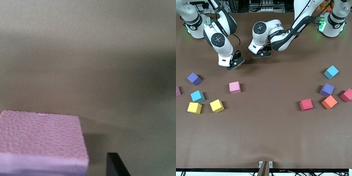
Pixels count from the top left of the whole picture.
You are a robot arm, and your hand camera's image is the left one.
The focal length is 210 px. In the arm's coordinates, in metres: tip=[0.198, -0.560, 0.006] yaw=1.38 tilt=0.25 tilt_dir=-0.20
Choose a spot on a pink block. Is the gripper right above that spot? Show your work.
Pink block: at (34, 134)
Spot straight below the gripper: (45, 150)
Offset right in the picture ≈ -0.003 m
Offset up in the picture ≈ 0.039 m
Picture right, in the arm's axes = (cos(yaw), sin(yaw)) = (cos(1.38), sin(1.38)) = (0.190, 0.982)
Picture up, in the arm's axes = (-sin(yaw), cos(yaw)) = (-0.982, 0.190)
Move = offset right · picture right + offset up · picture up = -0.003 · (0.190, 0.982) + 0.039 · (-0.982, 0.190) = (-0.039, 0.004) m
Target = tip + move = (0.198, -0.560) + (-0.039, 0.004) = (0.159, -0.556) m
Length of the move = √((-0.039)² + 0.004²) = 0.039 m
Lined up (within 0.02 m)? 0.039 ≥ 0.02, so no
